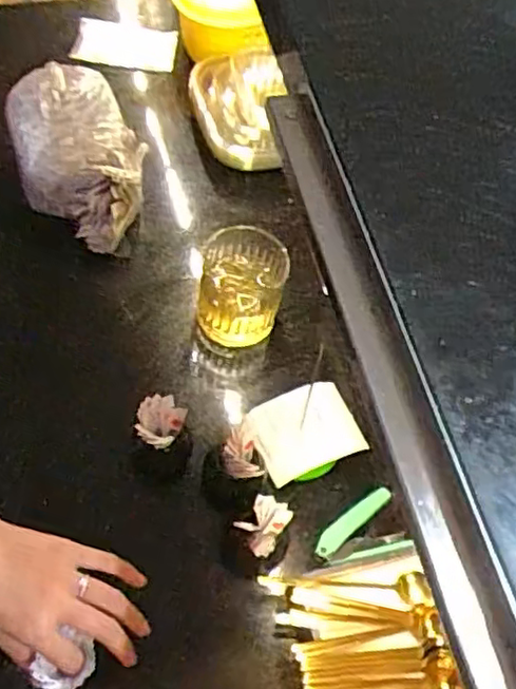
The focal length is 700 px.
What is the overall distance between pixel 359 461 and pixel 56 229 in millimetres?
376

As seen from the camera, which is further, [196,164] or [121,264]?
[196,164]

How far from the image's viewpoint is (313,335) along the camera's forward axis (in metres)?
0.721

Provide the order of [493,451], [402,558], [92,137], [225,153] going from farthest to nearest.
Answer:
[225,153], [92,137], [402,558], [493,451]

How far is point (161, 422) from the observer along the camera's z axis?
598 mm

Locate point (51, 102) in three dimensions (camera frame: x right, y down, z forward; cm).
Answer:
(-20.7, -24.2, 69.4)

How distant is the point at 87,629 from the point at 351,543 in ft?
0.831

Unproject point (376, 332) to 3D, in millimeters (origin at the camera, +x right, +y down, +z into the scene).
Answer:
(63, -6, 377)

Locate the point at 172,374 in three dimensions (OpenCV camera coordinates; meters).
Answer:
(-0.085, 0.029, 0.695)

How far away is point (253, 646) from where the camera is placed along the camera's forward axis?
1.981 ft

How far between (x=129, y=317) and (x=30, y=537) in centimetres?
27.4

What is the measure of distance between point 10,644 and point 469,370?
361mm

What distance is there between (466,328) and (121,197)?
0.424m

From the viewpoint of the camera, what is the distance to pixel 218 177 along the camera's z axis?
792 mm

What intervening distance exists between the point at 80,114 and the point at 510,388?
519 mm

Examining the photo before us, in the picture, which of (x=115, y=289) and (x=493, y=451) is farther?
(x=115, y=289)

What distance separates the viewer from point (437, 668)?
1.858 feet

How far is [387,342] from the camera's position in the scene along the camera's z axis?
371mm

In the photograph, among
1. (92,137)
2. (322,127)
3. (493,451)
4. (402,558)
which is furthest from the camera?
(92,137)

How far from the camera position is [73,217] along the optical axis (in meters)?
0.695

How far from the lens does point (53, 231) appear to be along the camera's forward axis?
0.702m

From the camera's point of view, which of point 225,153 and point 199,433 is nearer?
point 199,433

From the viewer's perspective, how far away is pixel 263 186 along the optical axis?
0.783m
